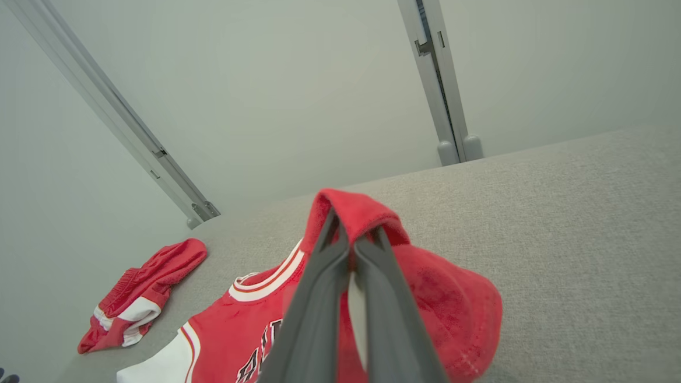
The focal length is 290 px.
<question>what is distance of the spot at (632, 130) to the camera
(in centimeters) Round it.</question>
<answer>35 cm.</answer>
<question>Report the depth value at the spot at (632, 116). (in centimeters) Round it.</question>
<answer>60 cm.</answer>
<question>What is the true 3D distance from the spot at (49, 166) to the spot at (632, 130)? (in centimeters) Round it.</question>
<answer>123 cm.</answer>
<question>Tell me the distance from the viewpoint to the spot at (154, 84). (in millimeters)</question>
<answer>914 mm.</answer>
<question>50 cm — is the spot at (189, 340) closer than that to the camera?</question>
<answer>Yep.</answer>
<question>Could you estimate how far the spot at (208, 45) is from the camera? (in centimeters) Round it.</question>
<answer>78 cm.</answer>
